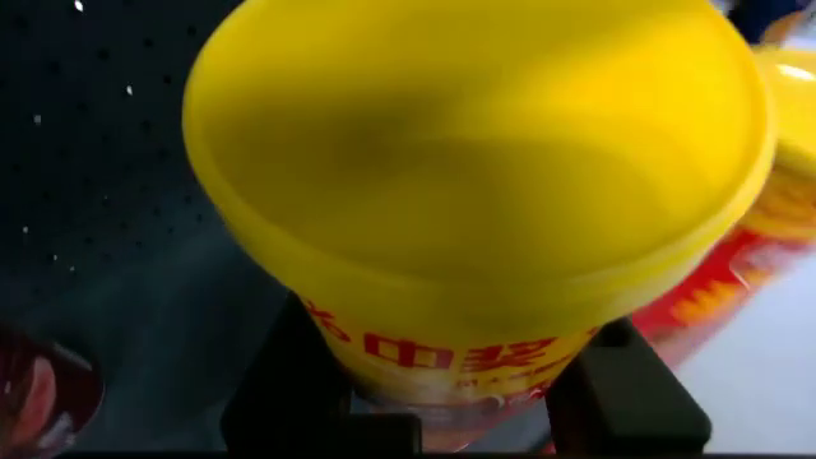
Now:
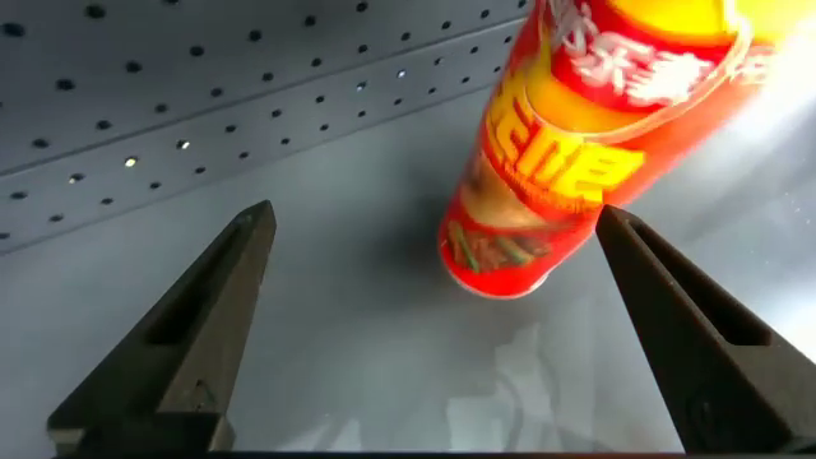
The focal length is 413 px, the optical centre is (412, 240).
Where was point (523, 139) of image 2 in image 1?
moved
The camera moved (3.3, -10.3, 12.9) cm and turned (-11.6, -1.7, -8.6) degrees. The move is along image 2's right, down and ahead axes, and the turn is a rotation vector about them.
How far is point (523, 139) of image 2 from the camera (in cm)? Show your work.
Same point in image 1: it moved, so can't triangulate
Depth: about 12.9 cm
